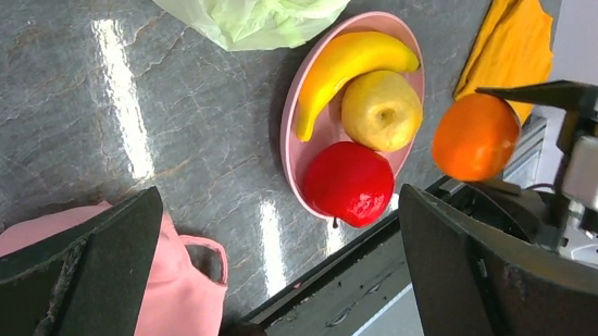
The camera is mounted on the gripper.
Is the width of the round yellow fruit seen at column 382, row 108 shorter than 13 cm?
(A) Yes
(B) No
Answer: (A)
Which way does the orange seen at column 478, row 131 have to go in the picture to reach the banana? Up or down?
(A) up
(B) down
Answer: (A)
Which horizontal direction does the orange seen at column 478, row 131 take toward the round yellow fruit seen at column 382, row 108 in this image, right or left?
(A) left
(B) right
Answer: (A)
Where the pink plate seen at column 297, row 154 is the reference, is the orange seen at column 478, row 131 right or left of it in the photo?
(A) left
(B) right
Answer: (B)
